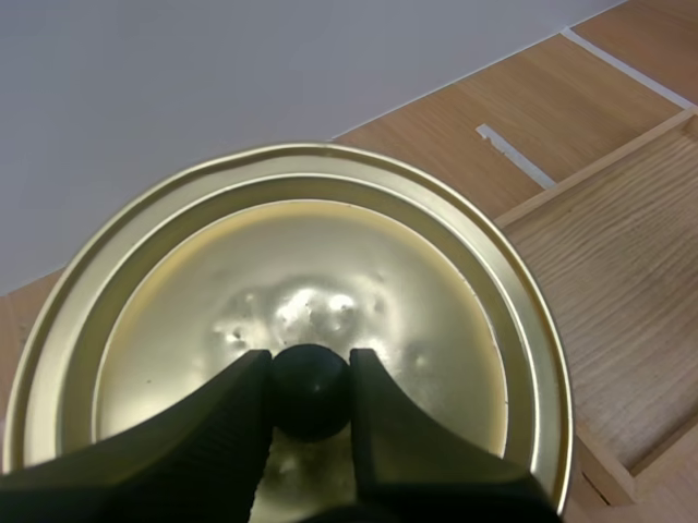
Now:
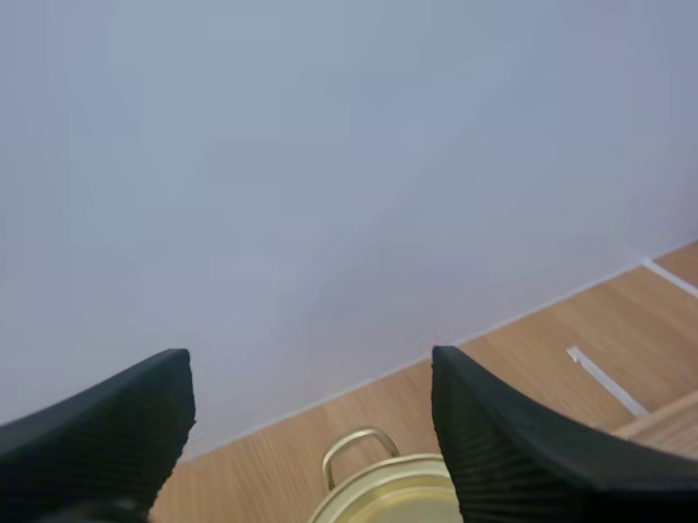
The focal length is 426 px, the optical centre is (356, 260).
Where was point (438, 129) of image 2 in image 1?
out of view
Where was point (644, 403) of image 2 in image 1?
[552, 175]
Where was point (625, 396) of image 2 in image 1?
[534, 169]
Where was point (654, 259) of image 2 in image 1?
[572, 27]
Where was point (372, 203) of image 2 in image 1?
out of view
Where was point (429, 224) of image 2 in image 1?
out of view
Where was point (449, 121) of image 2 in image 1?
out of view
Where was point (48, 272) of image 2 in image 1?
out of view
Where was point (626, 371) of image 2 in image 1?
[536, 144]
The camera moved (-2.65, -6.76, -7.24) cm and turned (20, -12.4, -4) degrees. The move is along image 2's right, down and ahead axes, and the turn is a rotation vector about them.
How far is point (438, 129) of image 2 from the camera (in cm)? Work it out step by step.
In image 1: out of view, so can't triangulate
Depth: about 28.4 cm
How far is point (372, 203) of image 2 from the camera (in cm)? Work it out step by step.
In image 1: out of view, so can't triangulate
Depth: about 29.9 cm
